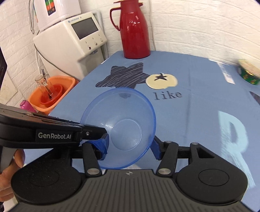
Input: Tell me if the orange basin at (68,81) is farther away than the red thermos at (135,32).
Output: Yes.
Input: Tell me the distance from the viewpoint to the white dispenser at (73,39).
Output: Approx. 46.0 centimetres.
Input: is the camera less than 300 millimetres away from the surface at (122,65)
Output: No.
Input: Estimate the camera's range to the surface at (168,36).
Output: Approx. 52.1 centimetres.
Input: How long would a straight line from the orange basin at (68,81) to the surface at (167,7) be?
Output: Approx. 69.2 centimetres.
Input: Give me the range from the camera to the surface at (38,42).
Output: Approx. 53.8 centimetres.
